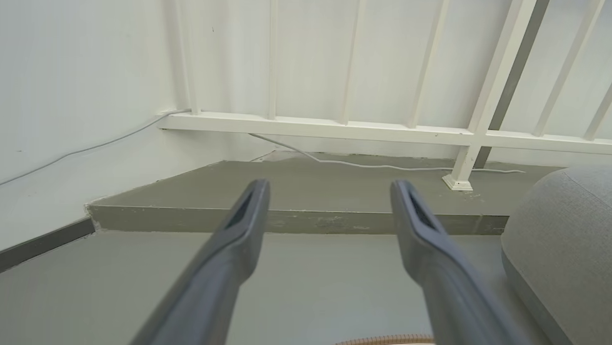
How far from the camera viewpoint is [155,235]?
0.755m

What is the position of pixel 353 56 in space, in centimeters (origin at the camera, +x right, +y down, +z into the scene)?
(11.1, -27.1, 70.6)

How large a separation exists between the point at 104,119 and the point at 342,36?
66.2 centimetres

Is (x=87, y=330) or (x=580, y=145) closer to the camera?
(x=87, y=330)

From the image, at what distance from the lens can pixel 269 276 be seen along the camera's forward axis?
67.3 centimetres

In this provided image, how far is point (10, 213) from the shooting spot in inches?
23.63

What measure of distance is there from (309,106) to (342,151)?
0.198 metres

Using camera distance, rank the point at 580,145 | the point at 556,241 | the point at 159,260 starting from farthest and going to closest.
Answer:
the point at 580,145, the point at 159,260, the point at 556,241

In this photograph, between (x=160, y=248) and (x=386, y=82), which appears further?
(x=386, y=82)

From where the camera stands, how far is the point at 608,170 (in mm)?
514

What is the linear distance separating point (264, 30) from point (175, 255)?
637 mm

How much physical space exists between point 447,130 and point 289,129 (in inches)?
17.22

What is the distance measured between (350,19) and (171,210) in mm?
714

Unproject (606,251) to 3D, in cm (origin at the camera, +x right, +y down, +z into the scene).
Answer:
(45.7, 12.1, 42.5)

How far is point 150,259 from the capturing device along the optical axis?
27.19 inches

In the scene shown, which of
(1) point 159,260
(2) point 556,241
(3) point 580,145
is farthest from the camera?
(3) point 580,145

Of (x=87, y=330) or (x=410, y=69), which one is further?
(x=410, y=69)

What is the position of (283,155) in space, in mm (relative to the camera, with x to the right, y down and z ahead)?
(-74, -57, 1007)

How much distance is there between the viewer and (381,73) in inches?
36.78

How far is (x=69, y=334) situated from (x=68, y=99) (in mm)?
435

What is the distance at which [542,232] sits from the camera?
0.541m

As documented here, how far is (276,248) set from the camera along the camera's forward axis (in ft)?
2.444

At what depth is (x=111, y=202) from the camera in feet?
2.393
